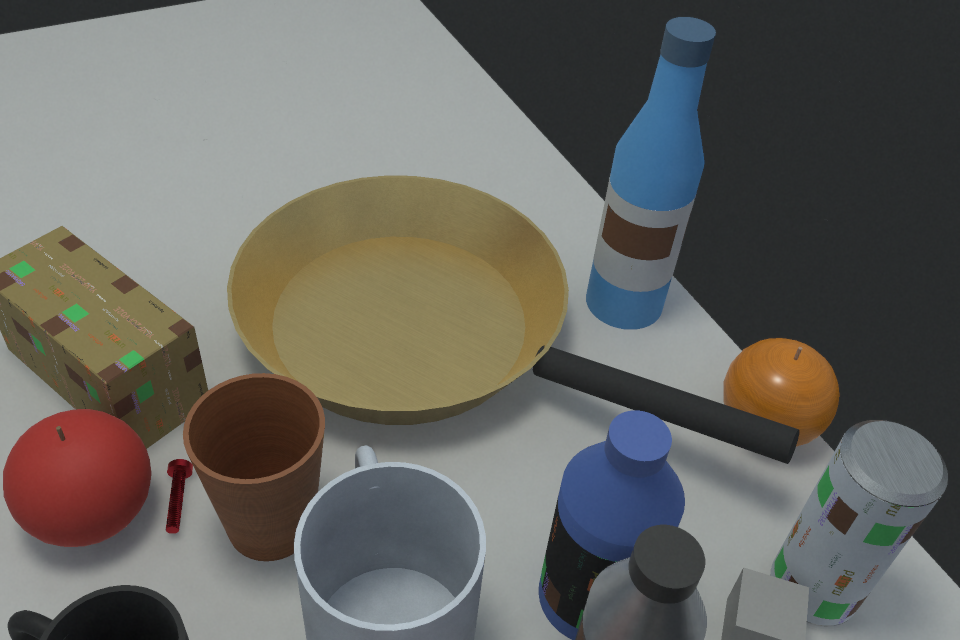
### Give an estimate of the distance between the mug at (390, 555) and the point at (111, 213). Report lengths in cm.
Approximately 39.9 cm.

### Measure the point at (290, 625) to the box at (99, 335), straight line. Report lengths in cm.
Approximately 20.9 cm.

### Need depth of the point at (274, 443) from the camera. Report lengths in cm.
Approximately 56.5 cm.

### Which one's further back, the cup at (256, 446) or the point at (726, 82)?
The point at (726, 82).

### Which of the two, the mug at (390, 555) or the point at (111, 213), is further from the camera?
The point at (111, 213).

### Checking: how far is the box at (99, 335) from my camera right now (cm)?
Approximately 57.3 cm.

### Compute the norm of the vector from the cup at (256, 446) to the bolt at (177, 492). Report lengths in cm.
Approximately 5.9 cm.

